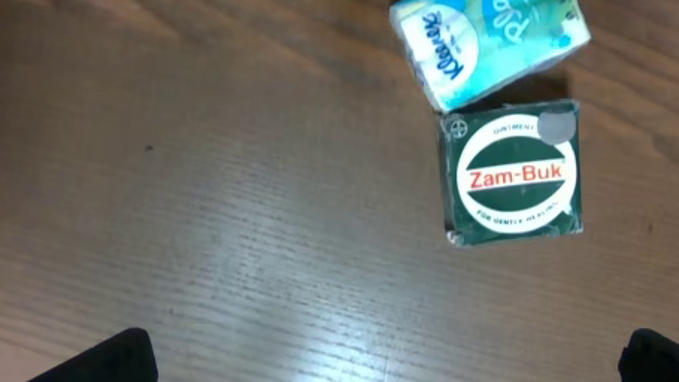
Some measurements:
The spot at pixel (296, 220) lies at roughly 25.2 cm from the camera.
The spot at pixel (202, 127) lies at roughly 24.5 cm from the camera.
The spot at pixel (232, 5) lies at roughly 23.2 cm from the camera.
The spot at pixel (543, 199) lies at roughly 21.8 cm from the camera.
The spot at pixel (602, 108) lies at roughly 23.1 cm from the camera.
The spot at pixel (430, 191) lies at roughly 24.5 cm from the camera.
